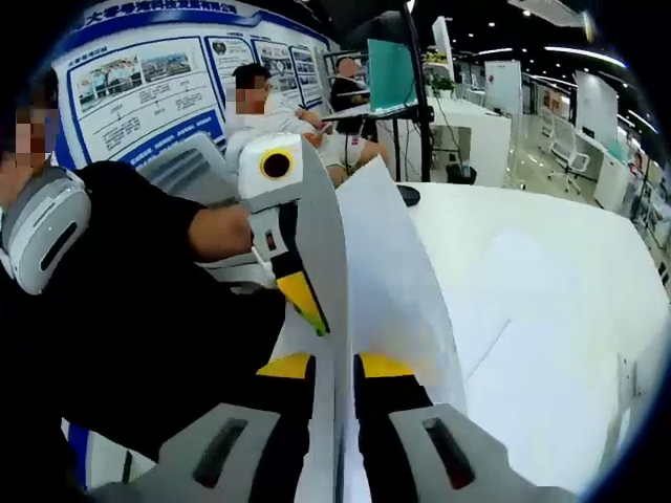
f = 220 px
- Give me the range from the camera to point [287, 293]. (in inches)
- Its depth is about 5.9 in.
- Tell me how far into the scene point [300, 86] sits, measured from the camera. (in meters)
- 2.625 m from the camera.
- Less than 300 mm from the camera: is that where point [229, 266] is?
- No.
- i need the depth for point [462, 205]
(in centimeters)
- Looks like 39.0 cm.
